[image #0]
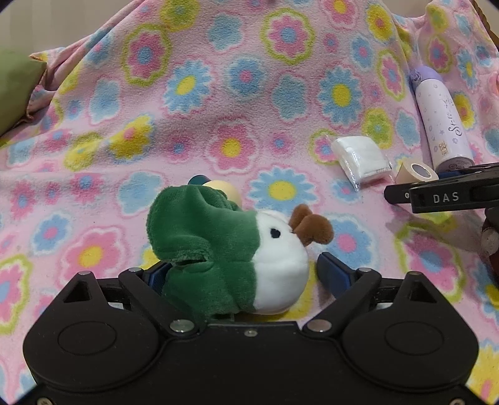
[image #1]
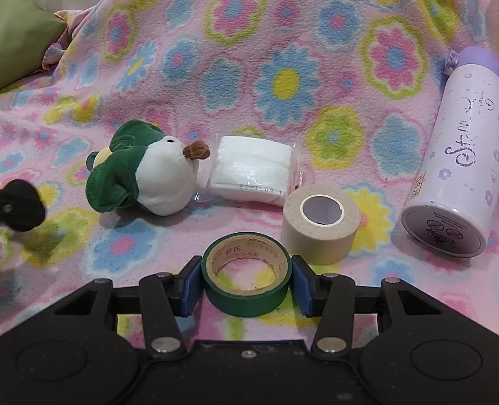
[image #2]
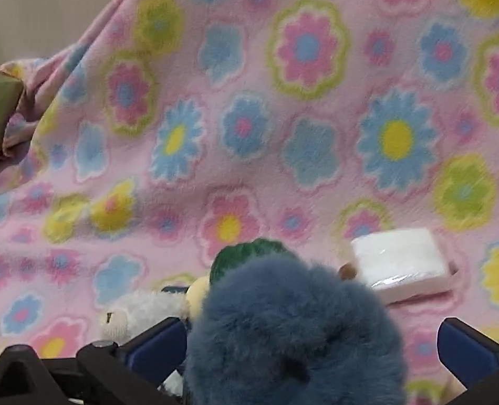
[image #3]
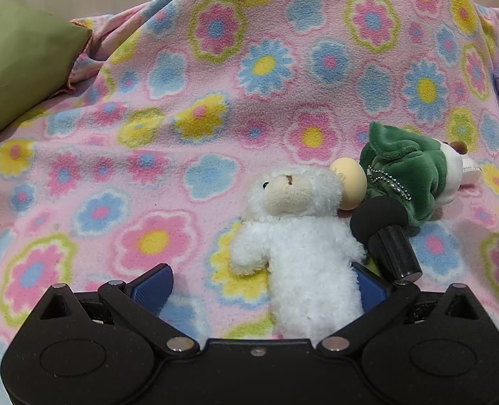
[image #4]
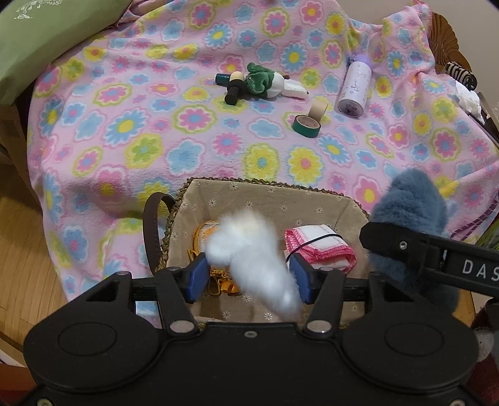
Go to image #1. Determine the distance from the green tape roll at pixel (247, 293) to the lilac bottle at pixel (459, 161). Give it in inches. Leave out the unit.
5.7

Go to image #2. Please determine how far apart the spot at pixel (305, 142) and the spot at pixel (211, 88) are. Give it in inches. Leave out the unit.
3.8

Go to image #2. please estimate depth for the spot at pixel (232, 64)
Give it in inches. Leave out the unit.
12.7

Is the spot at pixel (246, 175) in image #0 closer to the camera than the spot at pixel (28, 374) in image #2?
No

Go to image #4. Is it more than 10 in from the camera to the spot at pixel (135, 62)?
Yes

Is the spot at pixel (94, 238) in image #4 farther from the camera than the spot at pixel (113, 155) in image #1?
Yes

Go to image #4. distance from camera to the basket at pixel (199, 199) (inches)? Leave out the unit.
10.9

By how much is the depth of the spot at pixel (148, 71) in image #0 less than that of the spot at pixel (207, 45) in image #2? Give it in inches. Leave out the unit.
3.8

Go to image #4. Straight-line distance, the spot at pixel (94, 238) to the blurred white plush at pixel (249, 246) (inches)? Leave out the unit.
10.2

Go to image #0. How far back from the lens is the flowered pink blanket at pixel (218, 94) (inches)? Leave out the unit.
9.3

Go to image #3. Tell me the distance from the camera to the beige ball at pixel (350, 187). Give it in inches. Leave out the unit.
6.6

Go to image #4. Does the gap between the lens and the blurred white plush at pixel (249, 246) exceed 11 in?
No

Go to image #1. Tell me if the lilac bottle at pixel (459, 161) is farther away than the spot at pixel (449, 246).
No

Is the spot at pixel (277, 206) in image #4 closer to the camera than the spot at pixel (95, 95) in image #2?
Yes

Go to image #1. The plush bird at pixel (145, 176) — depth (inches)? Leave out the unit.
6.8

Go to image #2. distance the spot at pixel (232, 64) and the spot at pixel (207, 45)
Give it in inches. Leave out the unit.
1.3

